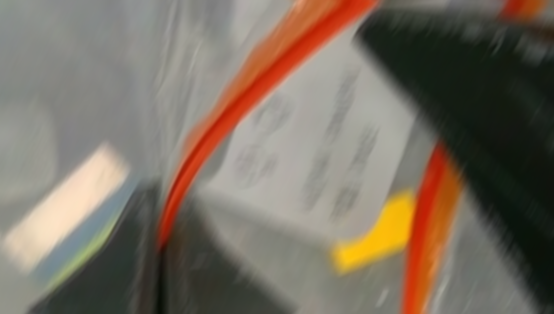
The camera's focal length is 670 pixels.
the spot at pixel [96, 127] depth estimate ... 33.4cm
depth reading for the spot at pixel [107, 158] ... 30.4cm
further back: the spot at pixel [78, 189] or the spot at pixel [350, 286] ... the spot at pixel [350, 286]
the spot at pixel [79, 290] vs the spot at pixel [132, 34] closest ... the spot at pixel [79, 290]
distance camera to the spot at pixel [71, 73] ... 33.1cm
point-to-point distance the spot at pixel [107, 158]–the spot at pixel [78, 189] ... 2.0cm
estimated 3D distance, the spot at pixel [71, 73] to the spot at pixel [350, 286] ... 18.6cm
